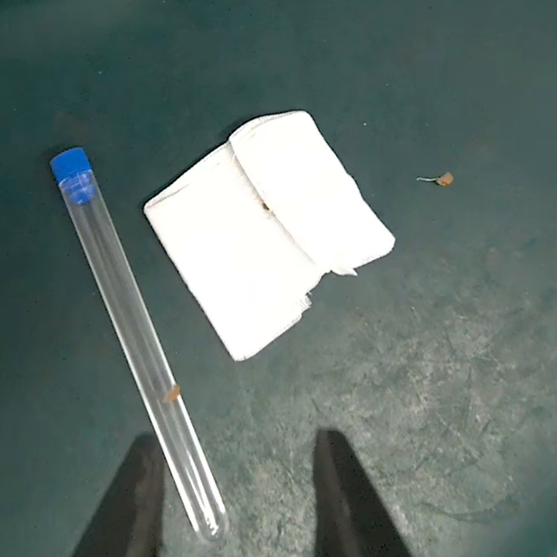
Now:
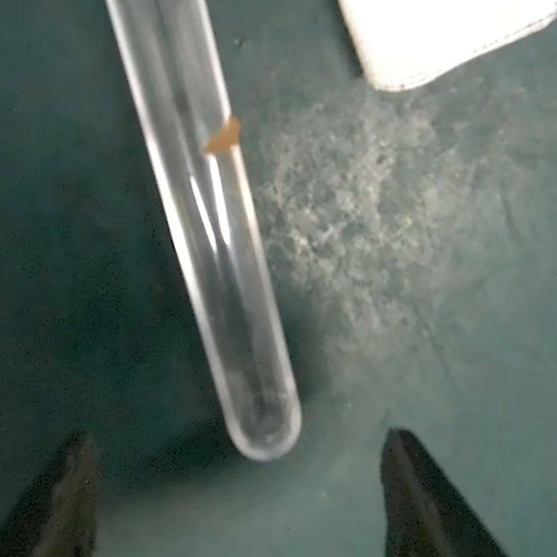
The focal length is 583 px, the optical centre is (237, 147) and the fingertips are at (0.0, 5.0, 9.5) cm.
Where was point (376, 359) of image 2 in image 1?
[266, 492]
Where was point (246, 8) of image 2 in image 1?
[177, 338]
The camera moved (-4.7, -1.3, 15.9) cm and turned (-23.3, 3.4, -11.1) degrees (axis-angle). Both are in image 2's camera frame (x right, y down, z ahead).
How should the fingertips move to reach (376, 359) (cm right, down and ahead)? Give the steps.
Same point in image 1: (266, 492)
Lens distortion: small
With the camera's turn undone = (266, 492) rotated by (23.3, -3.4, 11.1) degrees = (193, 219)
Disparity in x = 193 - 376 = -183 px
Pixels from centre = 193 - 237 = -44 px
Depth = (focal length × move right - pixels from centre × move ahead) / disparity = (583 × (-4.7) - (-44) × 15.9) / (-183) = (-2740.1 - (-699.6)) / (-183) = -2040.5 / (-183) = 11.2 cm
Right of the camera ≈ 2.6 cm
Down from the camera ≈ 3.8 cm
From the fingertips = (right, down, depth) - fingertips = (2.6, 3.8, 11.2) - (0.0, 5.0, 9.5) = (2.6, -1.2, 1.7) cm
Between the fingers? no
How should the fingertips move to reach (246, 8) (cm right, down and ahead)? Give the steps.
Same point in image 1: (177, 338)
Lens distortion: small
With the camera's turn undone = (177, 338) rotated by (23.3, -3.4, 11.1) degrees = (133, 78)
Disparity in x = 133 - 246 = -113 px
Pixels from centre = 133 - 237 = -104 px
Depth = (focal length × move right - pixels from centre × move ahead) / disparity = (583 × (-4.7) - (-104) × 15.9) / (-113) = (-2740.1 - (-1653.6)) / (-113) = -1086.5 / (-113) = 9.6 cm
Right of the camera = (x - centre x) × depth / focal length = (246 - 237) × 9.6 / 583 = 0.1 cm
Down from the camera = (y - centre y) × depth / focal length = (8 - 147) × 9.6 / 583 = -2.3 cm
From the fingertips = (right, down, depth) - fingertips = (0.1, -2.3, 9.6) - (0.0, 5.0, 9.5) = (0.1, -7.3, 0.1) cm
Between the fingers? no
